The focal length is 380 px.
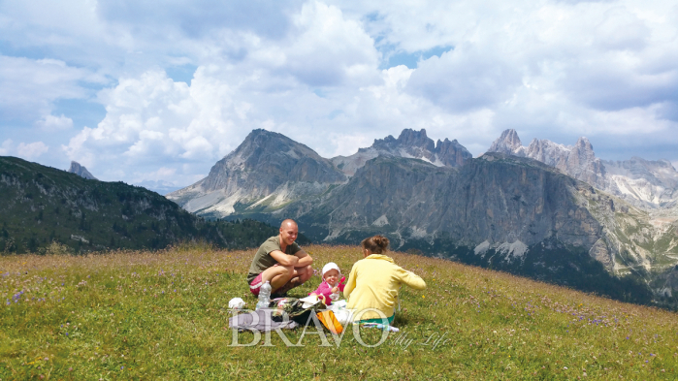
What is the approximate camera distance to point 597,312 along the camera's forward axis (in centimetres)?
1498

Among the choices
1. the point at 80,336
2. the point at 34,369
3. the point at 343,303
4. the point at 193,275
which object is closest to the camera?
the point at 34,369

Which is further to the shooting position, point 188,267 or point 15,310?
point 188,267

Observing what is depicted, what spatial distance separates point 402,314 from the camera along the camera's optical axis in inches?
450

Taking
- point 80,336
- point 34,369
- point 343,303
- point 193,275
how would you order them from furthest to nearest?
point 193,275 → point 343,303 → point 80,336 → point 34,369

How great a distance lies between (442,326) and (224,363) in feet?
20.0

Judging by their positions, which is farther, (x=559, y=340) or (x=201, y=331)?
(x=559, y=340)

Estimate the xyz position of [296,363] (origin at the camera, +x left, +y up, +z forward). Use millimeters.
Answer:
(904, -3656, 8148)

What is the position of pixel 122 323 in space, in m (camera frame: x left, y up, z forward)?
(5.05, -3.10, 8.98)

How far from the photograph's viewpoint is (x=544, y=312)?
46.7 ft

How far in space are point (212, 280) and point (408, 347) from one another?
23.2ft

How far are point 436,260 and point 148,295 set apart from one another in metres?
15.6

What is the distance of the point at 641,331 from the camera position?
518 inches

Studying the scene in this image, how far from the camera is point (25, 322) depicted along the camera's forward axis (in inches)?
325

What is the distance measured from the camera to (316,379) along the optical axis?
7.61 m

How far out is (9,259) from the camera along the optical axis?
1523cm

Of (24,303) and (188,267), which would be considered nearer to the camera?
(24,303)

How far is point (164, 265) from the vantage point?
46.1 ft

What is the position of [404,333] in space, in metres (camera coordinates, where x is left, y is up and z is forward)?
(-1.70, -3.70, 9.91)

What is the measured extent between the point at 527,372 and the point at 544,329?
472 centimetres

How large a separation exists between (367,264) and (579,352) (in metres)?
6.21

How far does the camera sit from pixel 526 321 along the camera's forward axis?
43.9 ft

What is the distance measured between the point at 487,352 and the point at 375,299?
3.02m
